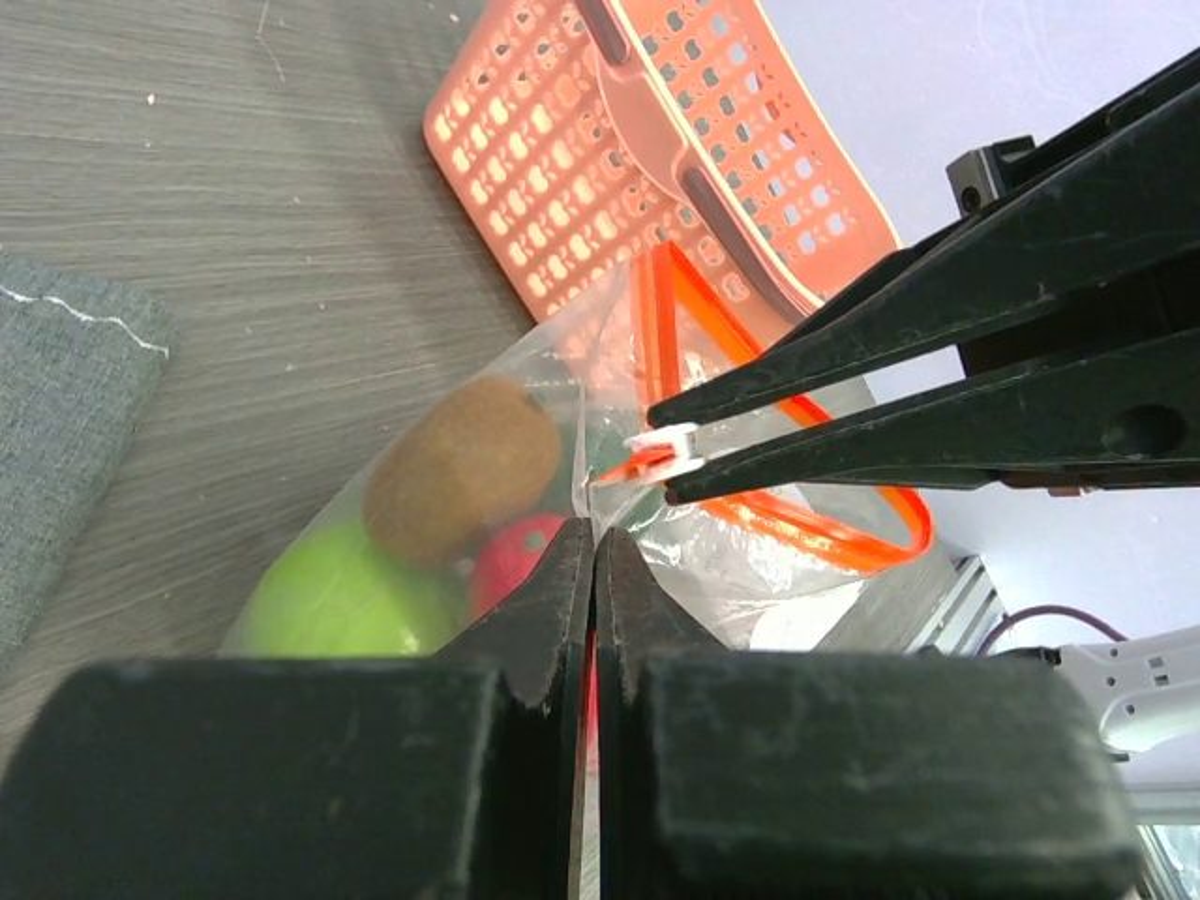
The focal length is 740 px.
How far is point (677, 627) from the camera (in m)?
0.091
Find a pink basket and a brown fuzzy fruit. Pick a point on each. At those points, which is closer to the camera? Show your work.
Pink basket: pixel (602, 130), depth ≈ 37.3 cm
Brown fuzzy fruit: pixel (477, 460), depth ≈ 20.1 cm
Compare the depths: 20.1 < 37.3
Answer: brown fuzzy fruit
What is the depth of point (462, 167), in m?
0.444
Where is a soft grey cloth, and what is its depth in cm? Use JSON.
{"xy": [85, 342], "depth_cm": 27.8}
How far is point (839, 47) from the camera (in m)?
0.797
